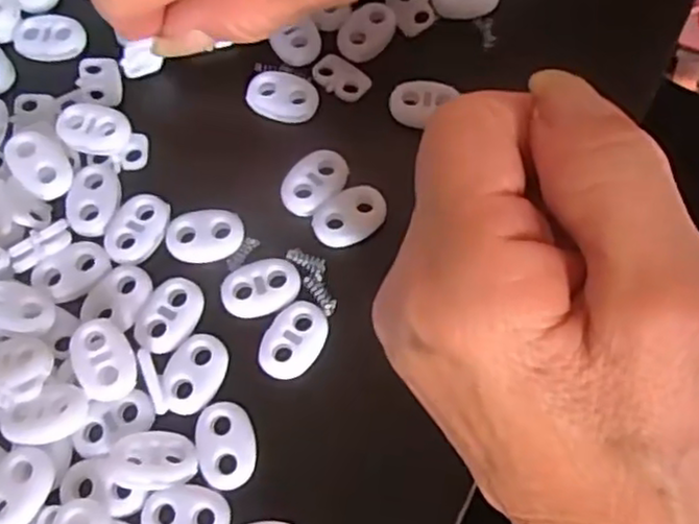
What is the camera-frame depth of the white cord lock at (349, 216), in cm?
21.7
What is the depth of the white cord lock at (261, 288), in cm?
21.0
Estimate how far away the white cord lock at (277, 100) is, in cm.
23.3
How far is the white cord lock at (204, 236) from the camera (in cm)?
21.5
